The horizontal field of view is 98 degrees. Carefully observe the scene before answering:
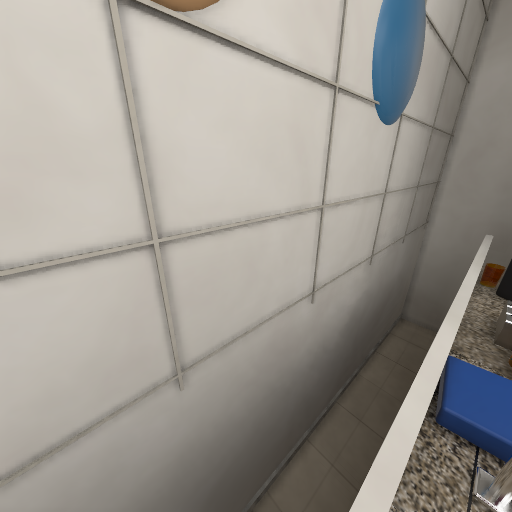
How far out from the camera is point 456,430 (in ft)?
1.57

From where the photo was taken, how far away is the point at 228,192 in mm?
467

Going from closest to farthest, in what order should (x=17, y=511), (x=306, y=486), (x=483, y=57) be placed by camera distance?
(x=17, y=511) → (x=306, y=486) → (x=483, y=57)

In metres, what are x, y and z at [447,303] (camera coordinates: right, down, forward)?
(1.676, 0.416, 1.950)

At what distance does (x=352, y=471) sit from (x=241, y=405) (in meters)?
0.90

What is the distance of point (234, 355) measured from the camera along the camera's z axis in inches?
24.92

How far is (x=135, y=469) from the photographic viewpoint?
507 millimetres

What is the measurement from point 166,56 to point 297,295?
2.232ft

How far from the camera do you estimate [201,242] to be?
457 millimetres

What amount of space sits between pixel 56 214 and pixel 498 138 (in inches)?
93.31

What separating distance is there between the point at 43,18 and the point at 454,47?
1706 millimetres

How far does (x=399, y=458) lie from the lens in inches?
11.69

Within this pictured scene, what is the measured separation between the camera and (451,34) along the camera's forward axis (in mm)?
1065

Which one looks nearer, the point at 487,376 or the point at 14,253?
the point at 14,253

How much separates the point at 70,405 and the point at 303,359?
805 millimetres

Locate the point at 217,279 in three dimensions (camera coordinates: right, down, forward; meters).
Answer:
(-0.089, 0.054, 0.513)

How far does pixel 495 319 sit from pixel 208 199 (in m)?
1.14

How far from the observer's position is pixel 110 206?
0.33 meters

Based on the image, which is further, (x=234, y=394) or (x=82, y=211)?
(x=234, y=394)

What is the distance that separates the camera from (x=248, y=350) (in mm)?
672

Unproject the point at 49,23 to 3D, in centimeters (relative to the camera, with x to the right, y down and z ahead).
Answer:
(-23.0, -25.9, 24.8)

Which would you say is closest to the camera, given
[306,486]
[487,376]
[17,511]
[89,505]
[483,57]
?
[17,511]

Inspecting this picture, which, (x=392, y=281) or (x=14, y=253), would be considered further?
(x=392, y=281)
